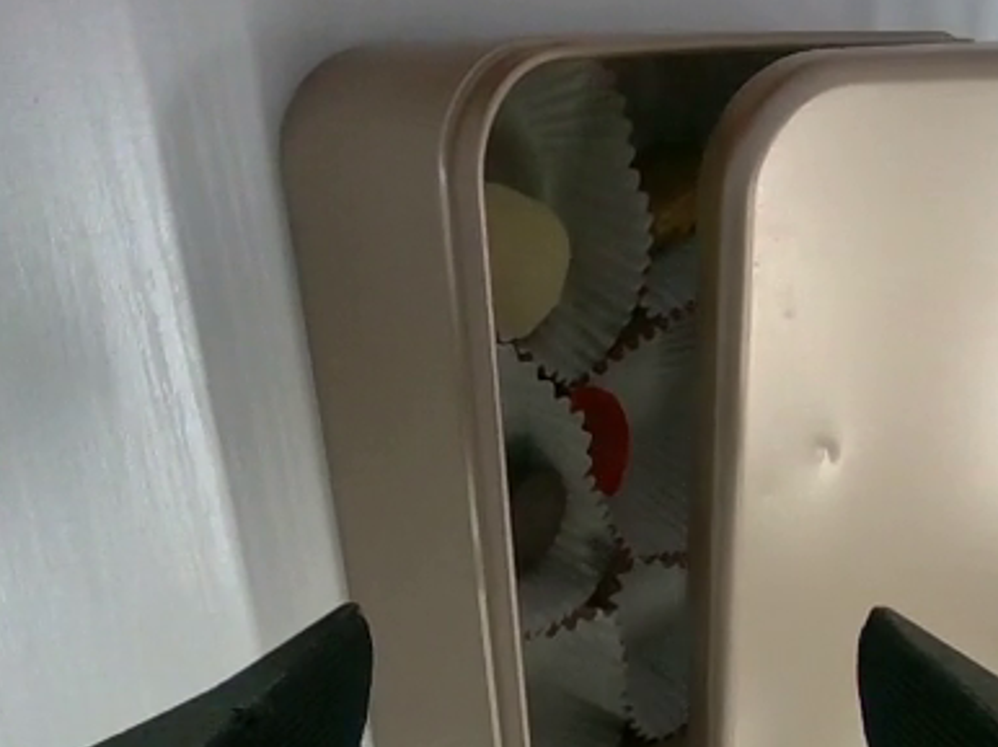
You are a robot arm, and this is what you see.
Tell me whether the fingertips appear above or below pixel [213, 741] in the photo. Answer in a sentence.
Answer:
The fingertips appear above pixel [213, 741] in the photo.
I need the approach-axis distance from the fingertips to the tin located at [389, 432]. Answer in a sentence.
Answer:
The remaining forward travel before the fingers are even with the tin located at [389, 432] is 2.4 in.
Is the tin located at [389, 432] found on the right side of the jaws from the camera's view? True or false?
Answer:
false
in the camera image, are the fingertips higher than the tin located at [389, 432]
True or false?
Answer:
False.
